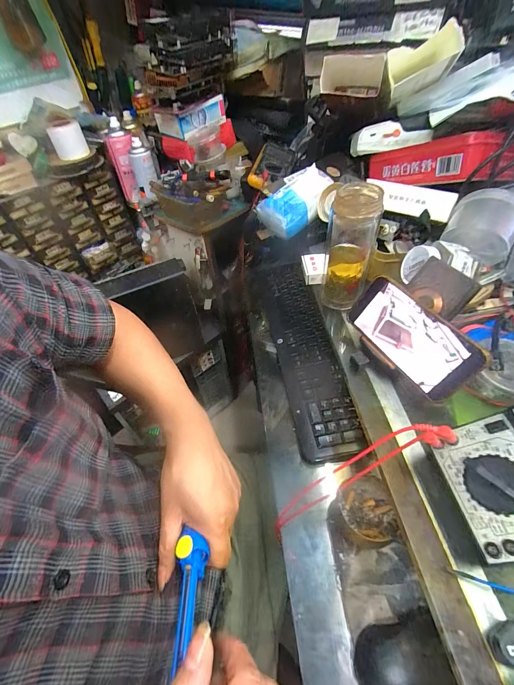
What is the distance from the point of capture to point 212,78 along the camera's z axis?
2.122ft

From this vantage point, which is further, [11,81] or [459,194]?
[11,81]

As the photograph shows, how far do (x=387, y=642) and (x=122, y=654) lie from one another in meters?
0.26

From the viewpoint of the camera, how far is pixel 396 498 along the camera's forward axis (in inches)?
13.22

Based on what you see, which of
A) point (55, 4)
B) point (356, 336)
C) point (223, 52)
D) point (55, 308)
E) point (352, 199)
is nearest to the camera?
point (55, 308)

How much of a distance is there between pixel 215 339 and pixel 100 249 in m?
0.42

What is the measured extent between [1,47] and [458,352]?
3.510 ft

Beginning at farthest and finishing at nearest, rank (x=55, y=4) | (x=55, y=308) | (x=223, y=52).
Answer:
1. (x=55, y=4)
2. (x=223, y=52)
3. (x=55, y=308)

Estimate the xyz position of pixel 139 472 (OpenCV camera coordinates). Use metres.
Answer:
(-0.145, 0.156, 0.375)

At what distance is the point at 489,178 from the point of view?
45.3cm

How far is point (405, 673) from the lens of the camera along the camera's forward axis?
32.4 cm

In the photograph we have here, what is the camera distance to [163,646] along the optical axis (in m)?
0.30

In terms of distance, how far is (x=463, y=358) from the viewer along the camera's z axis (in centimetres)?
35.2

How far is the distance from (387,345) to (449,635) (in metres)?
0.28

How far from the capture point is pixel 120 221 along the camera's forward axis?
84.9 cm

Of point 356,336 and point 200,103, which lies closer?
point 356,336

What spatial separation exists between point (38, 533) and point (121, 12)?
4.020 feet

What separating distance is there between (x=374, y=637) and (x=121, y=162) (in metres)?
0.98

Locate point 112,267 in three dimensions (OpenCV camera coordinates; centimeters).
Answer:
(-42.9, -22.7, 87.8)

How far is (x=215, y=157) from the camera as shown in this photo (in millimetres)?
693

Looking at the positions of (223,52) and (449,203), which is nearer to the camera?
(449,203)

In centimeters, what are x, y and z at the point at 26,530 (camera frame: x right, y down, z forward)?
(-15.7, 12.6, 20.6)

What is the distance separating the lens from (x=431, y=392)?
37.6 cm
